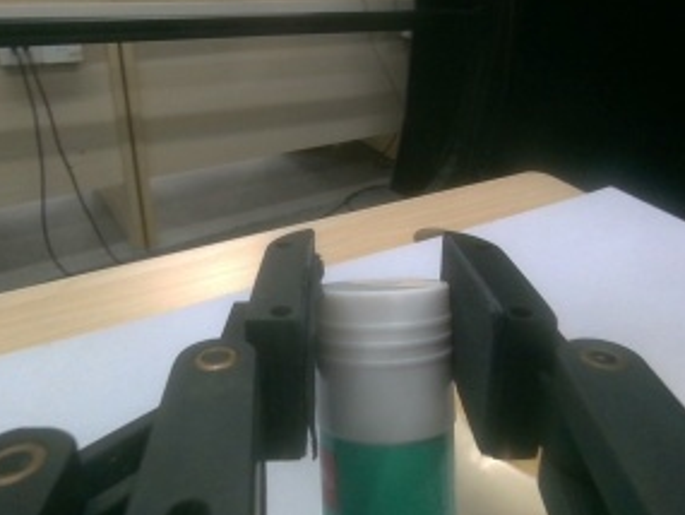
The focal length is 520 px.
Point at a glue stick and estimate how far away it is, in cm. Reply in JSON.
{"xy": [385, 412], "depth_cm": 8.7}
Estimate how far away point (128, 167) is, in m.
1.44
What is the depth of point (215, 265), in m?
0.46
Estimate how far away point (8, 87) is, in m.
1.16
